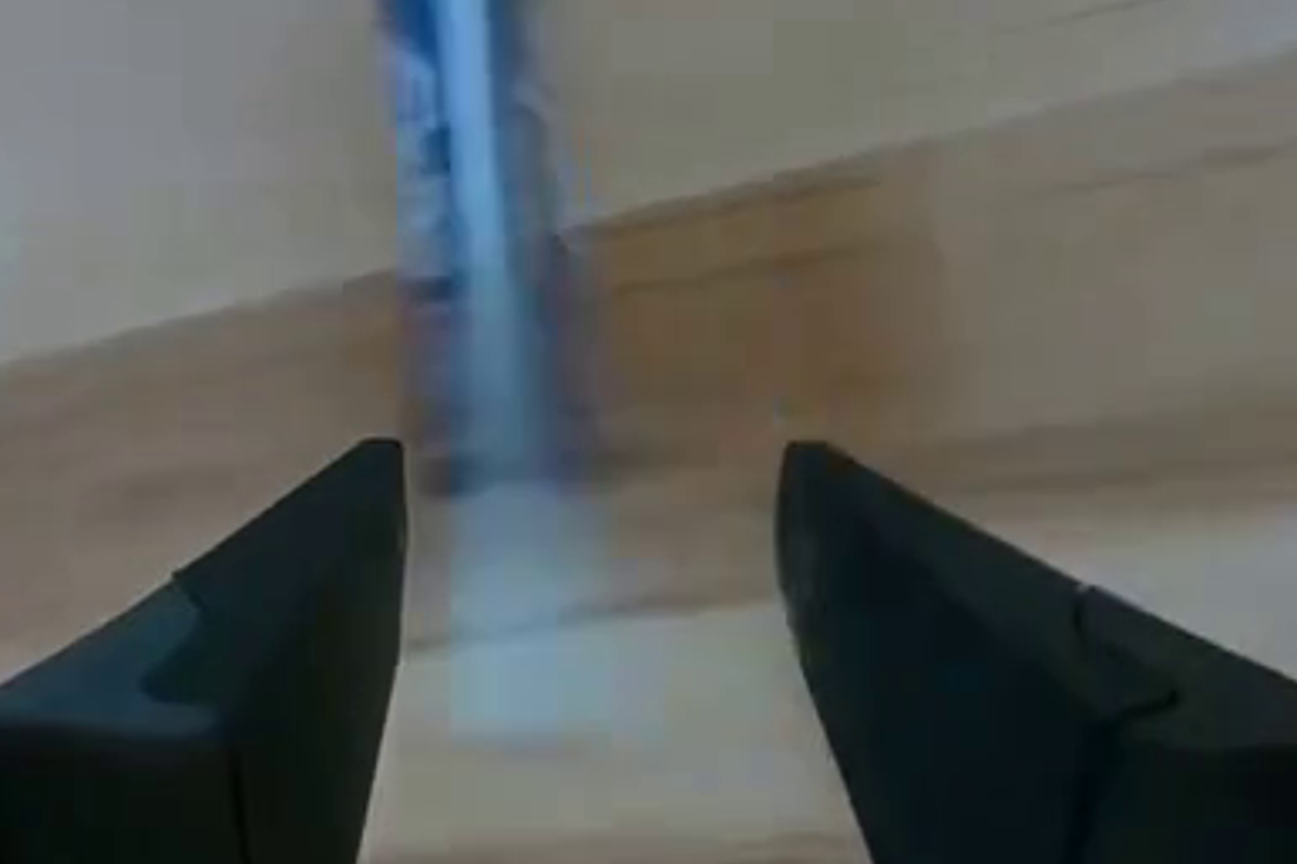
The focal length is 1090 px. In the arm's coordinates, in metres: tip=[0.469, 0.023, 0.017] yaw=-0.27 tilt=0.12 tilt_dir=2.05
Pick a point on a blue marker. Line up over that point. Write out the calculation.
Blue marker: pixel (445, 203)
Spot straight below the gripper: (612, 491)
Gap right in the picture ≈ -0.016 m
Gap up in the picture ≈ 0.031 m
Picture right, in the arm's axes = (cos(yaw), sin(yaw)) = (cos(-0.27), sin(-0.27)) = (0.964, -0.267)
Picture up, in the arm's axes = (-sin(yaw), cos(yaw)) = (0.267, 0.964)
Move = gap right * picture right + gap up * picture up = -0.016 * (0.964, -0.267) + 0.031 * (0.267, 0.964) = (-0.007, 0.034) m
Target = tip + move = (0.469, 0.023) + (-0.007, 0.034) = (0.462, 0.057) m
Distance to move = sqrt((-0.007)^2 + 0.034^2) = 0.035 m
Lined up before the move (within 0.02 m)? 0.035 >= 0.02, so no
